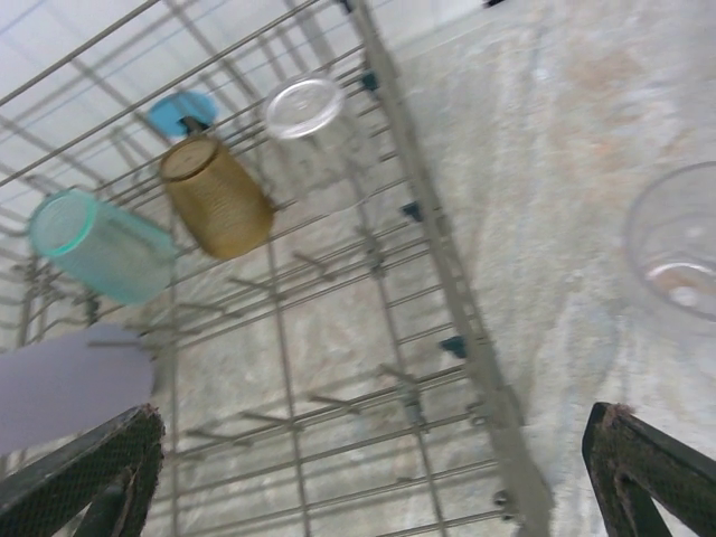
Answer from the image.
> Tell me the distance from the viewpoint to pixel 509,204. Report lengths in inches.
13.7 inches
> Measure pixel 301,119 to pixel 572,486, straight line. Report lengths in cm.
28.2 centimeters
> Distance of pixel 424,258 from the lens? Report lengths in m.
0.357 meters
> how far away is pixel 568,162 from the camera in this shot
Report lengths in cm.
34.0 centimeters
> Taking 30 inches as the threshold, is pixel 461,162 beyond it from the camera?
No
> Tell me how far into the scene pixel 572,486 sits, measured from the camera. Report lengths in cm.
26.0 centimeters
